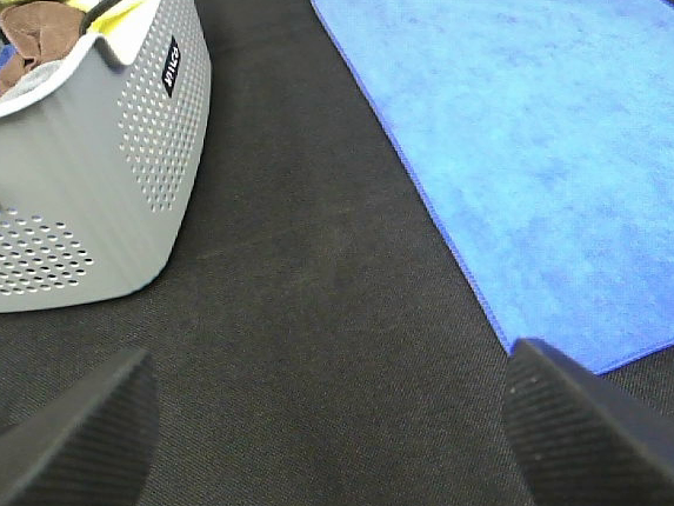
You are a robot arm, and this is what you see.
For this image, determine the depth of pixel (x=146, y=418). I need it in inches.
About 4.5 in from the camera.

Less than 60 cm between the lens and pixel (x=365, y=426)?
Yes

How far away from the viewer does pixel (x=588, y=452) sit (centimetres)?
That's 9.0 cm.

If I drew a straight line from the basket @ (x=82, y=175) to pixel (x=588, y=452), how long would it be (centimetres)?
Looks like 33.0 cm.

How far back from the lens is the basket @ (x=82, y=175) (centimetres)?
The camera is 34.8 cm from the basket @ (x=82, y=175).

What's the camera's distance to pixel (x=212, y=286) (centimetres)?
It's about 44.7 cm away.

